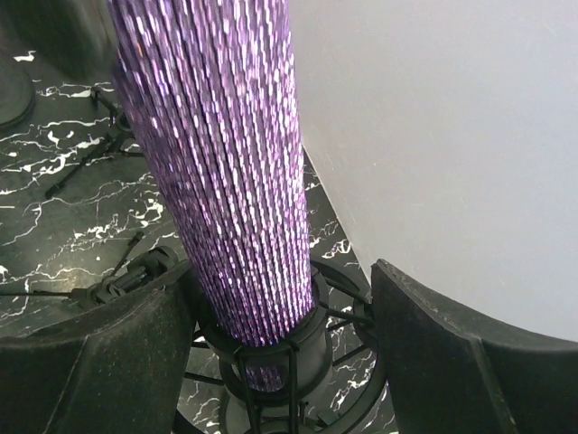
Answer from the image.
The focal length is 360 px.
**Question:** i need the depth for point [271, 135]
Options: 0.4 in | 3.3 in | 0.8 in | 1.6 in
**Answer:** 3.3 in

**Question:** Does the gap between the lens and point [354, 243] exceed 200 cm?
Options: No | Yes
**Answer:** No

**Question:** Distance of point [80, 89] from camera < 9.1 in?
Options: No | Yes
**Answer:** No

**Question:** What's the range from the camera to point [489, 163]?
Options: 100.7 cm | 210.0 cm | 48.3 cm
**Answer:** 48.3 cm

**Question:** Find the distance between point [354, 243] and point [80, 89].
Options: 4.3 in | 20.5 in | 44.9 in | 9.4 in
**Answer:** 20.5 in

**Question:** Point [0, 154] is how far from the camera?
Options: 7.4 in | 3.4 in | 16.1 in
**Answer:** 16.1 in

